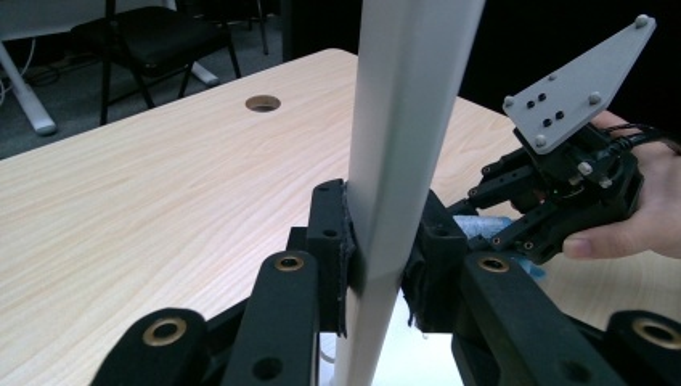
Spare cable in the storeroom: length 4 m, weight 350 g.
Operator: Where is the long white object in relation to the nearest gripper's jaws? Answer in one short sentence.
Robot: The long white object is between the gripper's two jaws.
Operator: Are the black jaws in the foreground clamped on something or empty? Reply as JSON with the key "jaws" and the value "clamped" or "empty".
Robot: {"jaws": "clamped"}
Operator: the depth at pixel (570, 285)?
Robot: 30.5 cm.
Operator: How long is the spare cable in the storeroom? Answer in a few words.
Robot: 4 m
Operator: Is pixel (29, 314) in excess of 10 cm from the lens?
Robot: Yes.
Operator: Distance of the spot near (410, 121) from the lens?
Robot: 5.9 cm.
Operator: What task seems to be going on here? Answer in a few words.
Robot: Handling objects with two grippers
